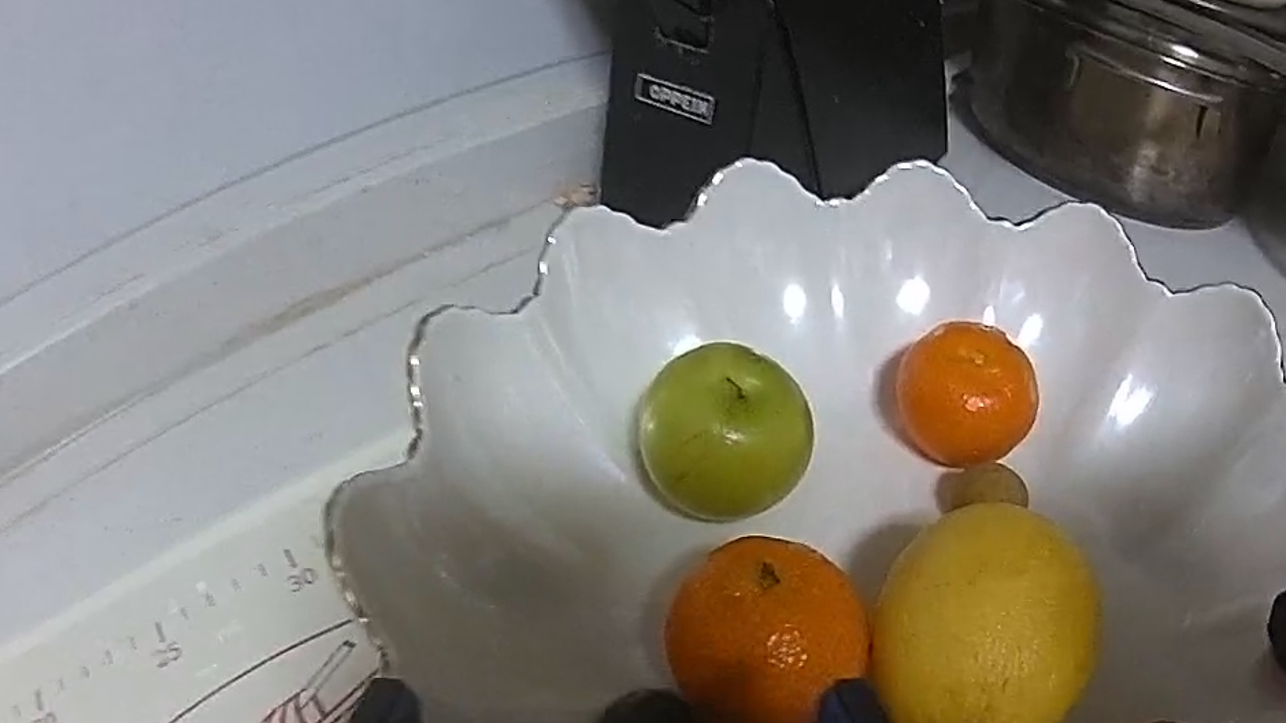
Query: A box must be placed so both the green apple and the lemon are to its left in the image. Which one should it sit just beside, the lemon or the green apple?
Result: the lemon
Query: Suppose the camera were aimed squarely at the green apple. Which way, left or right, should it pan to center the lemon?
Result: right
